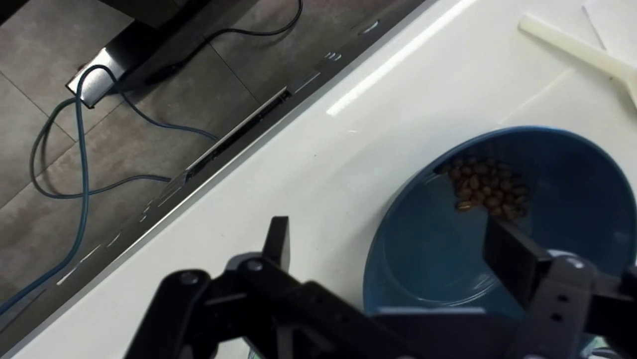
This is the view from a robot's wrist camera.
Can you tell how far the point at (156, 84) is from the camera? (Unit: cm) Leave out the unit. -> 101
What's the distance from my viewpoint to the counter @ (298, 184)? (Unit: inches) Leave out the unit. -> 10
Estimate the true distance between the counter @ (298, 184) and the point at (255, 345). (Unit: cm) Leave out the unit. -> 15
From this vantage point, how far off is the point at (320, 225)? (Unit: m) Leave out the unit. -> 0.26
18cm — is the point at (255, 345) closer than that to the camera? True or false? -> true
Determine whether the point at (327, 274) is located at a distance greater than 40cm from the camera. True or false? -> false
